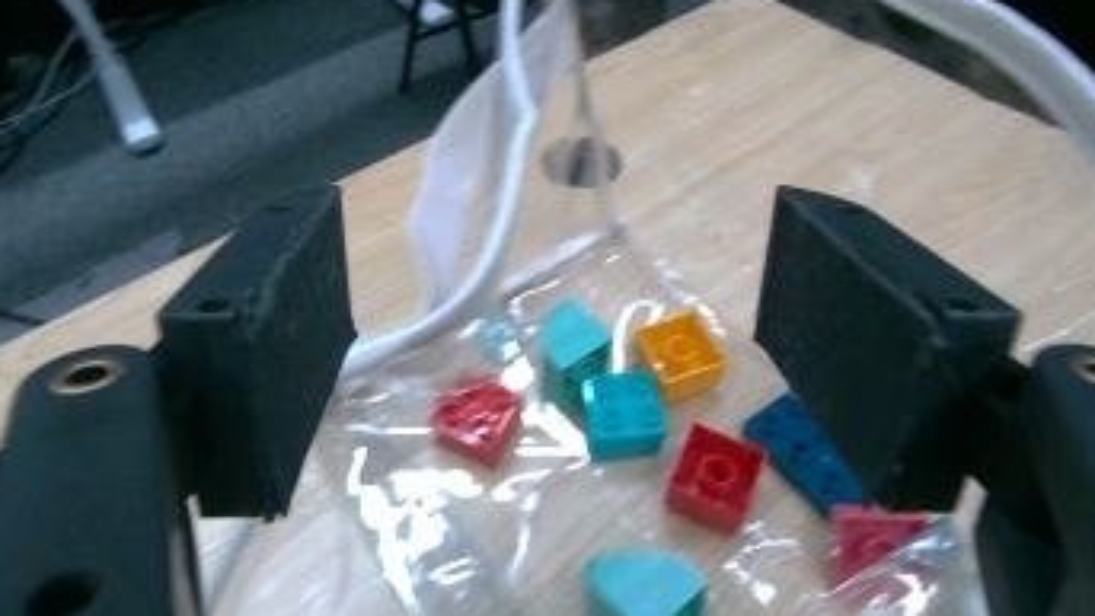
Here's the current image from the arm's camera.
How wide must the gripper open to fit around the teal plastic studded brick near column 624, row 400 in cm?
3.4 centimetres
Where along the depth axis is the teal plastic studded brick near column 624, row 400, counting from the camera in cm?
30.0 centimetres
